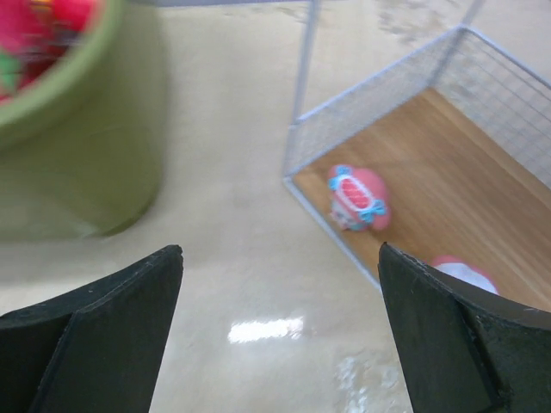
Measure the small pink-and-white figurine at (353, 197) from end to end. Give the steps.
True size: about 3.9 cm
Opposite edges: (331, 197), (387, 197)
Size in the image = 387 - 331 = 56 px
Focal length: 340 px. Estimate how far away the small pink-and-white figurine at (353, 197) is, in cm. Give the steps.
Depth = focal length * true size / size in the image = 340 * 3.9 / 56 = 23.7 cm
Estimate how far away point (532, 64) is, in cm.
39.7
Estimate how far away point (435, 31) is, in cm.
41.0
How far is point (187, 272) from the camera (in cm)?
27.4
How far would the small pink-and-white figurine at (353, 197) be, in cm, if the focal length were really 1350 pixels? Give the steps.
Depth = focal length * true size / size in the image = 1350 * 3.9 / 56 = 94.0 cm
